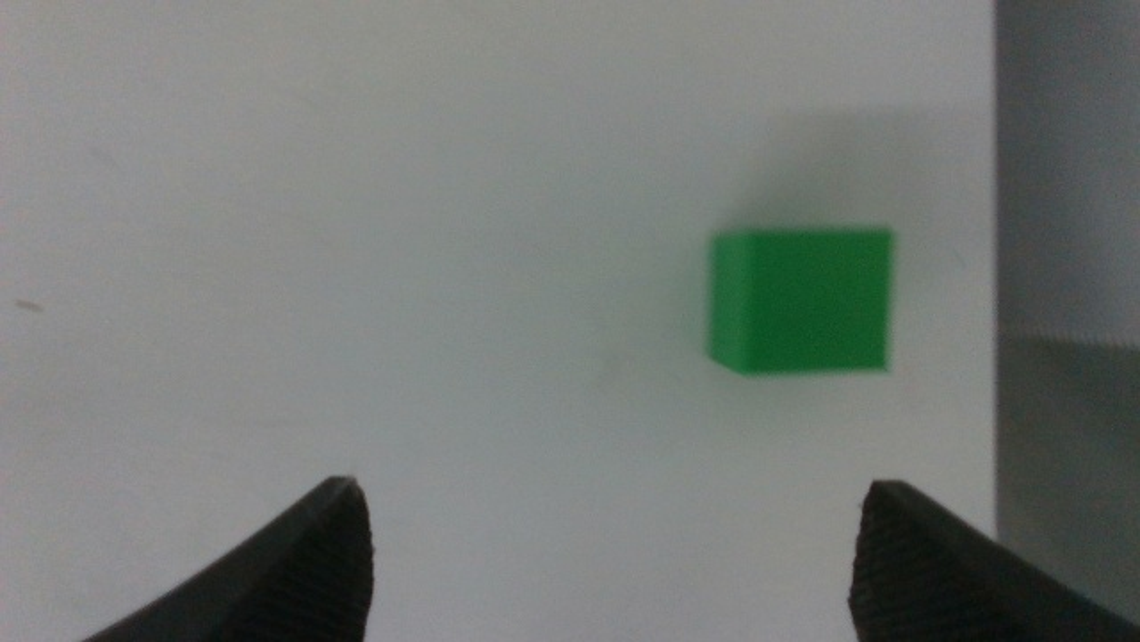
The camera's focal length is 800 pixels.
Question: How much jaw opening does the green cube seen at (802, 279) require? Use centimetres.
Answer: Something like 6.2 cm.

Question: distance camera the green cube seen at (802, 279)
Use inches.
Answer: 10.3 in.

